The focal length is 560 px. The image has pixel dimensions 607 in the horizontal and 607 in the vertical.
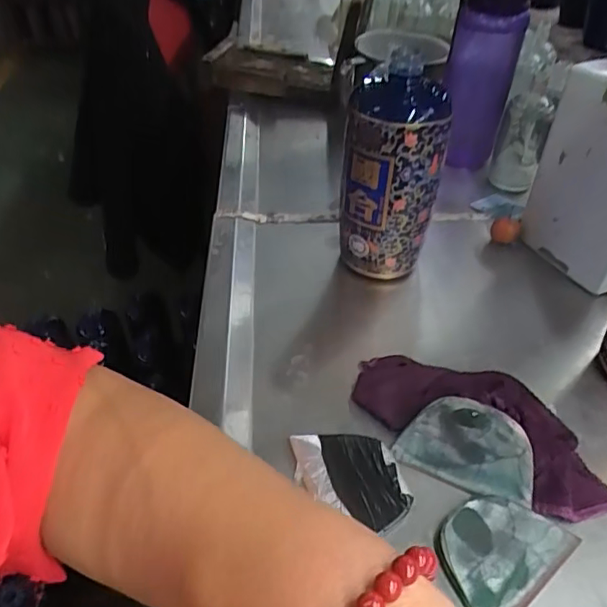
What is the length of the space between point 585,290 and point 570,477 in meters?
0.224

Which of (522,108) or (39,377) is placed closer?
(39,377)

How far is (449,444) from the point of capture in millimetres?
366

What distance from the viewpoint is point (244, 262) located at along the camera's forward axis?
552 mm

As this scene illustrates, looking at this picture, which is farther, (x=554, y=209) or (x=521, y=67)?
(x=521, y=67)

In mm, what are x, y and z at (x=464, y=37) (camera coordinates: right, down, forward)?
(169, -279, 592)

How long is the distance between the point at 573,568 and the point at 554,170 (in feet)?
1.119

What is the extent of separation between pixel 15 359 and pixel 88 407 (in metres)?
0.037

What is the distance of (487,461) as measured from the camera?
14.04 inches

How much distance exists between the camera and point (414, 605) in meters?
0.154

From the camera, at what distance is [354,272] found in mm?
532

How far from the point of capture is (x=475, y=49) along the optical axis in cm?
58.3

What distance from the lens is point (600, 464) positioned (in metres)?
0.374

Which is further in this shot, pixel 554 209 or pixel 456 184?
pixel 456 184

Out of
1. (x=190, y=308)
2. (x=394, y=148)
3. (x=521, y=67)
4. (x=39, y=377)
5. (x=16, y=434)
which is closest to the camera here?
(x=16, y=434)

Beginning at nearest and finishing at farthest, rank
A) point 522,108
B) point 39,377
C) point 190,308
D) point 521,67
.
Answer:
point 39,377
point 522,108
point 521,67
point 190,308

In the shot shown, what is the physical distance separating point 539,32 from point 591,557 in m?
0.652

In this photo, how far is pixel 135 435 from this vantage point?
0.763 ft

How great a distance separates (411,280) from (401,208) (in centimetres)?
9.2

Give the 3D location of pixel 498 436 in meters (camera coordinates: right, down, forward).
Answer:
(0.123, 0.085, 0.358)

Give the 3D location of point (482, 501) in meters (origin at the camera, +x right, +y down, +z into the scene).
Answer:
(0.108, 0.120, 0.342)

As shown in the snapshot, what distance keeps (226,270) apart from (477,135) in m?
0.376

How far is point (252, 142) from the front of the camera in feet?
2.442
